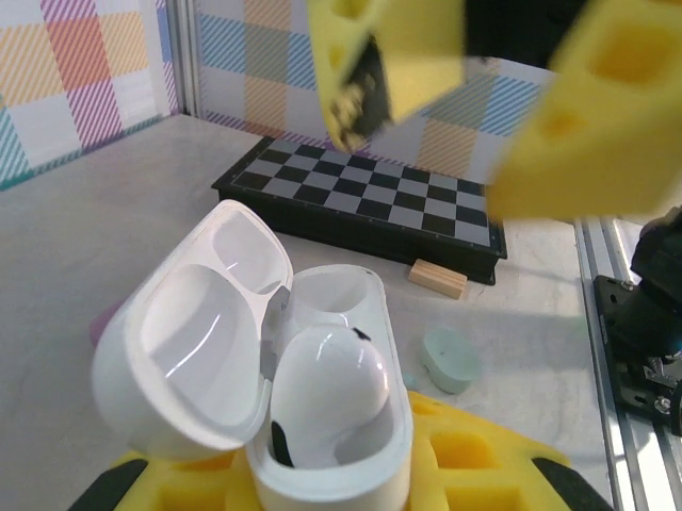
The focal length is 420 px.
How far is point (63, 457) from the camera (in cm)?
28.4
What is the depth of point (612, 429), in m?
0.353
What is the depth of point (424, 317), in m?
0.432
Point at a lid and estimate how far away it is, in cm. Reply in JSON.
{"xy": [192, 341], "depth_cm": 5.7}
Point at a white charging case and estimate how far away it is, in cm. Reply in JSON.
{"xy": [333, 484], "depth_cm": 4.8}
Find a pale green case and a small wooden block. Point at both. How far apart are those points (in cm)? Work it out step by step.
Pale green case: pixel (450, 361), depth ≈ 35.9 cm
Small wooden block: pixel (438, 279), depth ≈ 46.1 cm
Offset in the image plane ≈ 6.7 cm
Depth offset = 46.1 − 35.9 = 10.2 cm
Distance = √(offset in the image plane² + depth offset²) = √(6.7² + 10.2²) = 12.2 cm
